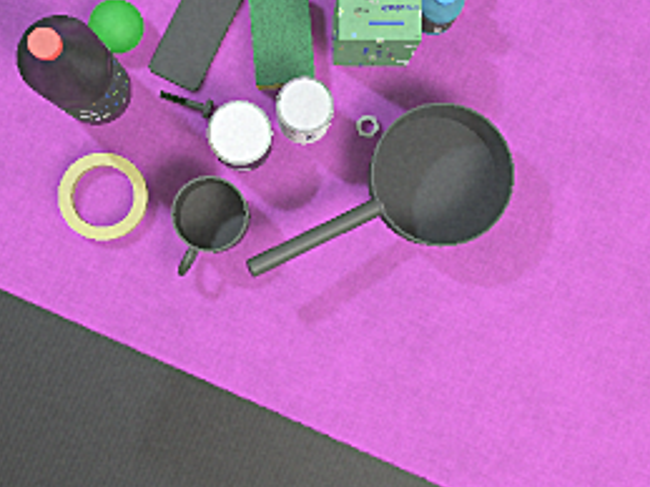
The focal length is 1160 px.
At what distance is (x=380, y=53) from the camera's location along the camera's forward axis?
1362mm

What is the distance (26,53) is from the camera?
3.837 feet

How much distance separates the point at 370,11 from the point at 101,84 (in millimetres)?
303

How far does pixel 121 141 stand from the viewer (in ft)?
4.71

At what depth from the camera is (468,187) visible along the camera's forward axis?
1444 millimetres

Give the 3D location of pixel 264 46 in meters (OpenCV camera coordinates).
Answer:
(-0.074, -0.240, 1.404)

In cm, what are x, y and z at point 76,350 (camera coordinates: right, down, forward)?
(-49.2, 21.0, 233.2)

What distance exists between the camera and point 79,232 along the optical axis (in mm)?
1408

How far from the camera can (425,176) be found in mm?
1443

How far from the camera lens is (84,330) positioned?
2333 mm

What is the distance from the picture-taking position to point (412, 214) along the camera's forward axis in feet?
4.73

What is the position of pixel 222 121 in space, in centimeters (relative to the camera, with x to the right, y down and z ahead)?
(-11.8, -14.0, 133.0)

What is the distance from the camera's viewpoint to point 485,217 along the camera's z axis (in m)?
1.44
